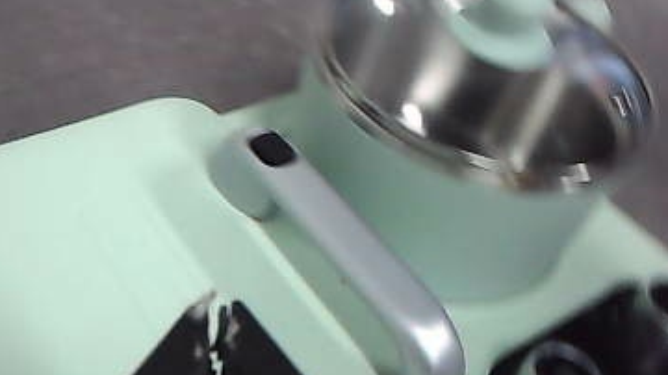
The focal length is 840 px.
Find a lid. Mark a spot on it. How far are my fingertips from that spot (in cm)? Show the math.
Where the fingertips would meet: pixel (222, 331), depth ≈ 12.3 cm
Lid: pixel (496, 77), depth ≈ 37.9 cm
Forward = object depth - fingertip depth = 37.9 - 12.3 = 25.6 cm
Right of the fingertips ≈ 12.5 cm
Down from the fingertips ≈ -5.3 cm
Total distance = √(forward² + right² + down²) = √(25.6² + 12.5² + (-5.3)²) = 29.0 cm
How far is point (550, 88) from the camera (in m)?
0.384
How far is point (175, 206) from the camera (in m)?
0.371
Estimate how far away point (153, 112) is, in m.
0.416
